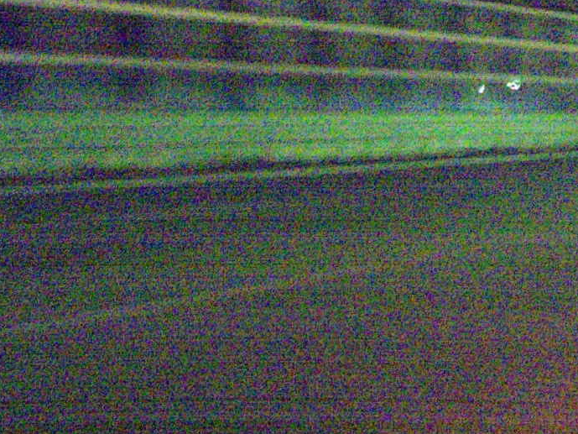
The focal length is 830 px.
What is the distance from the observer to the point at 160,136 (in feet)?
49.2

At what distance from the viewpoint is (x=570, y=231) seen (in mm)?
9641

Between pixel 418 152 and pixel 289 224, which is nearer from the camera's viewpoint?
pixel 289 224

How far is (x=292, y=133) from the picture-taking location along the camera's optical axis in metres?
17.1

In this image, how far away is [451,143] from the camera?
21812 mm

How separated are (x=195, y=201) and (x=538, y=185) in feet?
20.6

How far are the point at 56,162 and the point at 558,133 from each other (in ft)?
48.3

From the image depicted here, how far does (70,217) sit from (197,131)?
559 cm

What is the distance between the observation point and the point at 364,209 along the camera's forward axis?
11134 millimetres

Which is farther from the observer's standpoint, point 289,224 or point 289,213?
point 289,213

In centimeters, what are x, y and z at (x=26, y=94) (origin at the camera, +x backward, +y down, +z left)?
(-2234, -320, 719)

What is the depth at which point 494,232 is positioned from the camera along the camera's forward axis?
944 cm

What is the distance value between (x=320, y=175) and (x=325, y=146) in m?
3.19

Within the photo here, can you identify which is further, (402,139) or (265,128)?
(402,139)

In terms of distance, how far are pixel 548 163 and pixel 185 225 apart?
41.1 feet

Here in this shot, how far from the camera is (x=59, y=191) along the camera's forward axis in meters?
12.8

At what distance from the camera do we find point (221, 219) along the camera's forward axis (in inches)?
402

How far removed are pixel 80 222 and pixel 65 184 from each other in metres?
3.71

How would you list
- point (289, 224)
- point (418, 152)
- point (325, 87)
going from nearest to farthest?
point (289, 224) < point (418, 152) < point (325, 87)

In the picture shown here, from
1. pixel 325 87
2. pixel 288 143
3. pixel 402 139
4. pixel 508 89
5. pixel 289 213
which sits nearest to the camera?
pixel 289 213

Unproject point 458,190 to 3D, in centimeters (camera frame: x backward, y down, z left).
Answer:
(-1367, -42, -274)

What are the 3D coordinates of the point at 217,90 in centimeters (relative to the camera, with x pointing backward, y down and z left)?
(-2688, -398, 234)

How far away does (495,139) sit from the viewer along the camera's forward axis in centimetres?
2314
